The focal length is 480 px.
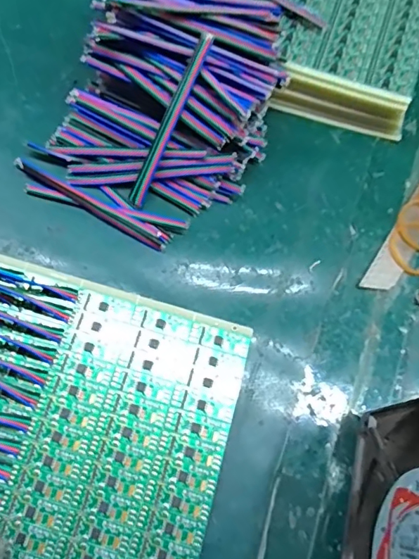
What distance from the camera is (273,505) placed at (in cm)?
23.0

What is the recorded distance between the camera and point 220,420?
24.0 centimetres

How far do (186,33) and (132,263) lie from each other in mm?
132

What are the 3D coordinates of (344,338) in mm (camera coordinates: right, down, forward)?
(73, 34, 272)

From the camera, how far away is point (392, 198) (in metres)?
0.312

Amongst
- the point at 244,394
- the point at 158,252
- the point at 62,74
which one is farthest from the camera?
the point at 62,74

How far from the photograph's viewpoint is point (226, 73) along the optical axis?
28.1 cm

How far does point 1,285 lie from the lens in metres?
0.248

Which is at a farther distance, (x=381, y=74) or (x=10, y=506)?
(x=381, y=74)

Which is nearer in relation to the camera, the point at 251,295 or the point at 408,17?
the point at 251,295

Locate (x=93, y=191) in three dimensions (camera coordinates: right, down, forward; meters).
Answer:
(-0.070, -0.052, 0.282)

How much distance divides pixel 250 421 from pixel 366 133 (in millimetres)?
201

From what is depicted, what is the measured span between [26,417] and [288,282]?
0.160 meters

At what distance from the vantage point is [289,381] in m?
0.256

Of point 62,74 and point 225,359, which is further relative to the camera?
point 62,74

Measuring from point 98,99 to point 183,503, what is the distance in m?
0.231

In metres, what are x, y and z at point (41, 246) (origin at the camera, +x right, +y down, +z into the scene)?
(-0.096, -0.018, 0.265)

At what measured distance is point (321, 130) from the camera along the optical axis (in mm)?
327

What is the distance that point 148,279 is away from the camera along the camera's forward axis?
266 millimetres

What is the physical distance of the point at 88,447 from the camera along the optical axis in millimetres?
226

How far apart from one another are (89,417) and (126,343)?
43mm

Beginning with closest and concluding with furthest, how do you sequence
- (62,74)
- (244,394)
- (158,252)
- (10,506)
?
(10,506), (244,394), (158,252), (62,74)

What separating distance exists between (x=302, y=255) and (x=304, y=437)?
10.2 cm
